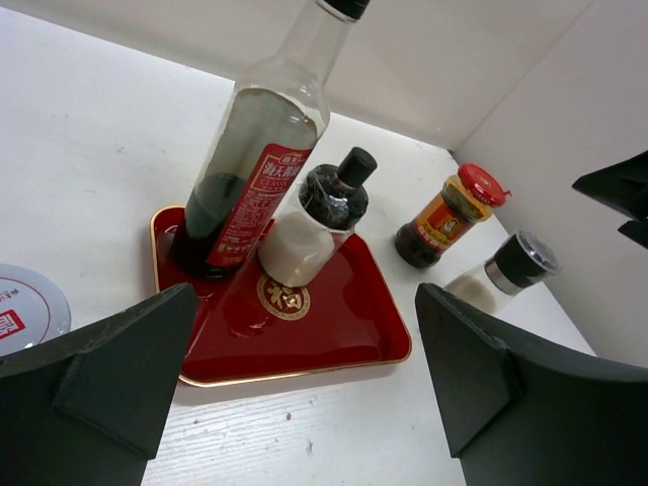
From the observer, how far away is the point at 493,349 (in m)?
0.08

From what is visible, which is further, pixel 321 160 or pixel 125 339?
pixel 321 160

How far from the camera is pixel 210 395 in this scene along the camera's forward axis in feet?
0.93

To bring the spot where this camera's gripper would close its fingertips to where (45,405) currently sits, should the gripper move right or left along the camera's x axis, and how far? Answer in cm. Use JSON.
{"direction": "left", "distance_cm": 4.3}

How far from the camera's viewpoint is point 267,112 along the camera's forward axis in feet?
0.77

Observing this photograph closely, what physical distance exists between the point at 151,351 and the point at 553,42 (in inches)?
35.89

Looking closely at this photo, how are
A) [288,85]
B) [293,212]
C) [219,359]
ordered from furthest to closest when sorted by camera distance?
[293,212], [219,359], [288,85]

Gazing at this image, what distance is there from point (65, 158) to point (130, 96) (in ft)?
0.44

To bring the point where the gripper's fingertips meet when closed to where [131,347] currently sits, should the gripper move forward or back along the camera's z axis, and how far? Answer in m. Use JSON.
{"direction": "back", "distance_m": 0.050}

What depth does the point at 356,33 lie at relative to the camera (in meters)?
0.62

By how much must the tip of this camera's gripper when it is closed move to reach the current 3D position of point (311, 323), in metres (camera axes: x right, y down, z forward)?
(0.000, 0.053, 0.218)

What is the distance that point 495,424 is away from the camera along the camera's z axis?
82 mm

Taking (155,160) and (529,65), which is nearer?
(155,160)

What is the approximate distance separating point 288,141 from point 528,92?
750mm

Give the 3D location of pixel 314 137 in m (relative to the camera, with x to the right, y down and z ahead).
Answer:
(-0.001, -0.071, 0.253)

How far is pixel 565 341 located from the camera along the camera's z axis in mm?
601

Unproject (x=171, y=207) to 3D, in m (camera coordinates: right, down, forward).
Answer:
(-0.128, -0.037, 0.348)

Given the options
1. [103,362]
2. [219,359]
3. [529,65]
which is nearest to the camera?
[103,362]

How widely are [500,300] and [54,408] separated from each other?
44.7 centimetres

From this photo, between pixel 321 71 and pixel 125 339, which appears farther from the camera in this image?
pixel 321 71

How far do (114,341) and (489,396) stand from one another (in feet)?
0.28

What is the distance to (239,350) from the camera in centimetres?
31.4

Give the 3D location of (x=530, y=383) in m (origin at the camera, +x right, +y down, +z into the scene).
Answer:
(0.037, 0.024, 0.068)

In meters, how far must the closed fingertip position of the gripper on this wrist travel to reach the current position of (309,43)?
0.15

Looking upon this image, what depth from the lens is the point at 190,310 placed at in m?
0.14

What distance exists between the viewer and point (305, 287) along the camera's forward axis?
39.3 cm

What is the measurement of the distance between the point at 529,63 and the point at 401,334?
2.214 feet
